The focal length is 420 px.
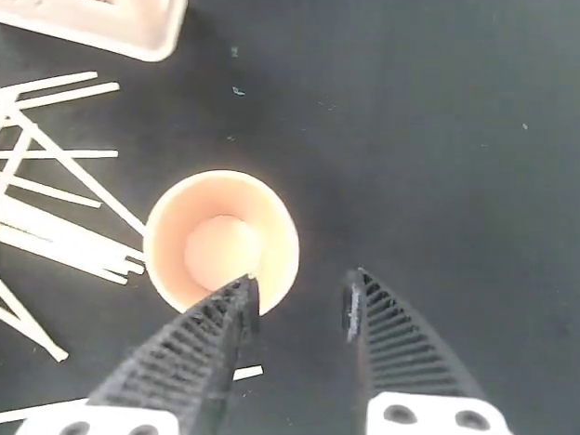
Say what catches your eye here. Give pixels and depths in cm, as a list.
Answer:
- basket [95, 19]: 29.5 cm
- cup [221, 242]: 31.0 cm

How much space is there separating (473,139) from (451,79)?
5.5 cm

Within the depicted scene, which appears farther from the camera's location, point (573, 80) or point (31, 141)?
point (573, 80)

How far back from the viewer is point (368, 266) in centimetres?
33.7

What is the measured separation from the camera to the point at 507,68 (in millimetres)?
371

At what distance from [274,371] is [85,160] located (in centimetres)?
20.9

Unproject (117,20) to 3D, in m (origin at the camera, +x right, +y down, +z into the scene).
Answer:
(-0.121, -0.138, 0.293)

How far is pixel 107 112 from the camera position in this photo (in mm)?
311

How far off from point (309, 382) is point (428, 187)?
182mm

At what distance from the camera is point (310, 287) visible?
32.7 centimetres

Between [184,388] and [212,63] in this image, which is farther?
[212,63]

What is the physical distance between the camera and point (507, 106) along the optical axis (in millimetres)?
368

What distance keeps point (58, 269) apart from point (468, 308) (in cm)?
31.6

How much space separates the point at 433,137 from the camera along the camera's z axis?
1.163 ft

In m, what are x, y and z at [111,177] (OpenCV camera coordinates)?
(-0.131, -0.029, 0.308)

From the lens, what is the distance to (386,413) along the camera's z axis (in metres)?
0.08

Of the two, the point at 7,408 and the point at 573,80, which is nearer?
the point at 7,408

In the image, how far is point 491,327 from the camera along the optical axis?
1.148ft
